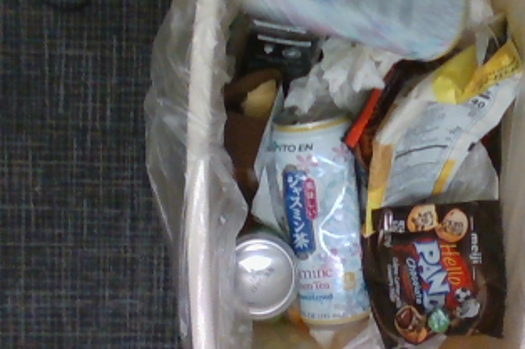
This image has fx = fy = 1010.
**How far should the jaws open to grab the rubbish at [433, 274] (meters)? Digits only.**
0.093

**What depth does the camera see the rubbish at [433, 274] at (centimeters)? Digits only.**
67.2

